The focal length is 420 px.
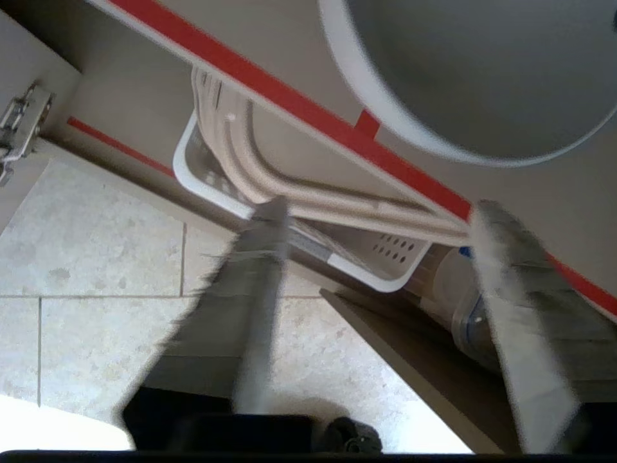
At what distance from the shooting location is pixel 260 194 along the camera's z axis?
272mm

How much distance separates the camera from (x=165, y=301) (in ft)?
2.120

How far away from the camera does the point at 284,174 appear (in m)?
0.271

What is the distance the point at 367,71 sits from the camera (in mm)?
112

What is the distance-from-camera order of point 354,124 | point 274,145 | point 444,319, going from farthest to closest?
point 444,319
point 274,145
point 354,124

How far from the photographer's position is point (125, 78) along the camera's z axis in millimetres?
525

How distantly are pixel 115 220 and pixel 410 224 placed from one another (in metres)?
0.473

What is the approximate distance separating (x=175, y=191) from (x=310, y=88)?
415 mm

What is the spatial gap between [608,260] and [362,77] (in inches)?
7.48

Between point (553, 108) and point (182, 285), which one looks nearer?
point (553, 108)

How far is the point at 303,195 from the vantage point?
272 mm

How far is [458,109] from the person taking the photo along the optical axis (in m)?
0.148

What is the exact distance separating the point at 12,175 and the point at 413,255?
42.6cm

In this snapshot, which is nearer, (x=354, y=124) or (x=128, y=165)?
(x=354, y=124)

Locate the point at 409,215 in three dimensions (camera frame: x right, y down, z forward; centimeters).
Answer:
(7.0, -1.1, 28.3)

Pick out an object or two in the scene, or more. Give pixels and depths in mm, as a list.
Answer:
- dish [493,77]: 154 mm

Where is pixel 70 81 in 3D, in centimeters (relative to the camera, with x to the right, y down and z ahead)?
(-26.2, -16.6, 48.8)

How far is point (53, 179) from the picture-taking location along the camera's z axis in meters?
0.589
